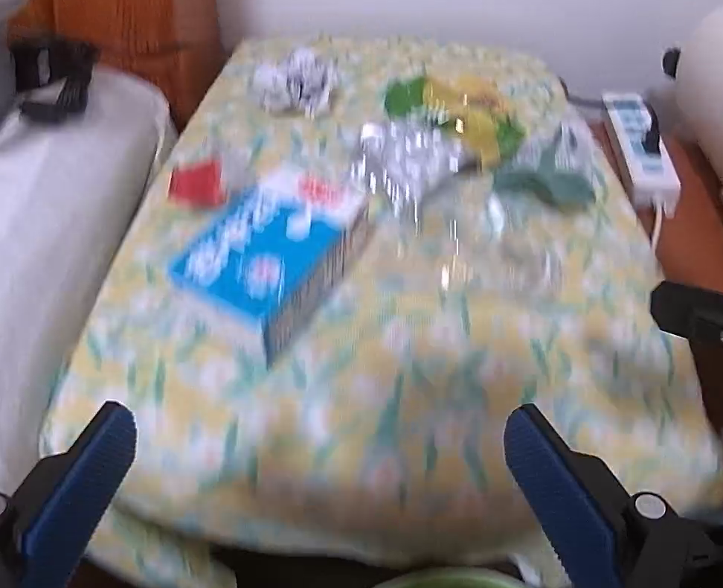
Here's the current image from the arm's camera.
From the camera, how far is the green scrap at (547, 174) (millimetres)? 297
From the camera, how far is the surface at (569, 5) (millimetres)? 481
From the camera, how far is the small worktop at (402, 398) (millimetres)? 224
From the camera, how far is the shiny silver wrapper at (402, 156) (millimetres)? 305
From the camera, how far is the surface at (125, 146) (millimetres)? 323
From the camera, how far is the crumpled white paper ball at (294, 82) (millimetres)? 359
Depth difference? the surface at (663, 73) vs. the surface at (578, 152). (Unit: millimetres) 226
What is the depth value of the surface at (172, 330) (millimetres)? 238
